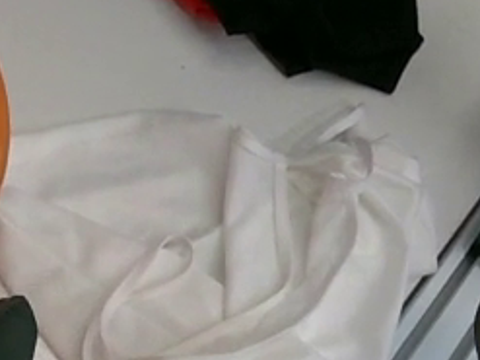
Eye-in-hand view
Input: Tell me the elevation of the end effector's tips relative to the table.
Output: 282 millimetres
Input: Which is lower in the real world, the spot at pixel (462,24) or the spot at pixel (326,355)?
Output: The spot at pixel (462,24)
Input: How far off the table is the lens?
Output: 422 millimetres
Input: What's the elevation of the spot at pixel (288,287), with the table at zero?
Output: 23 millimetres
